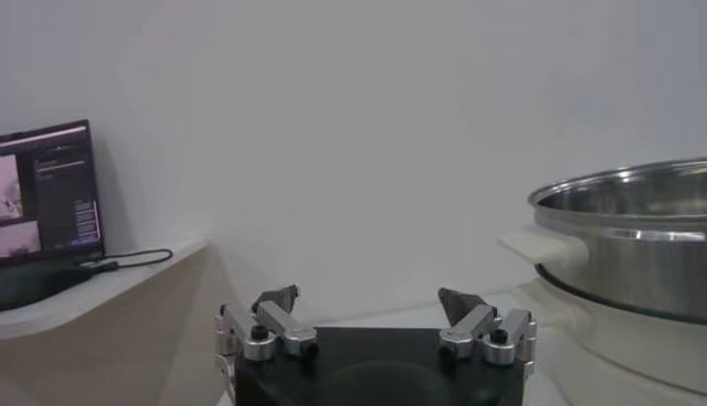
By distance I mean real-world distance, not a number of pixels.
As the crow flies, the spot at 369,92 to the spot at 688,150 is 54.2 cm.
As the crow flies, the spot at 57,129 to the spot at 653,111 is 104.3 cm.
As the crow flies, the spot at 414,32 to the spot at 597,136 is 35.8 cm.
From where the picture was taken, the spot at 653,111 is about 59.8 cm away.
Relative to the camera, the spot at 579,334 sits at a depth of 32.2 cm.
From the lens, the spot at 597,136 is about 61.5 cm away.
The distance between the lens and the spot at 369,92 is 63.7 cm.
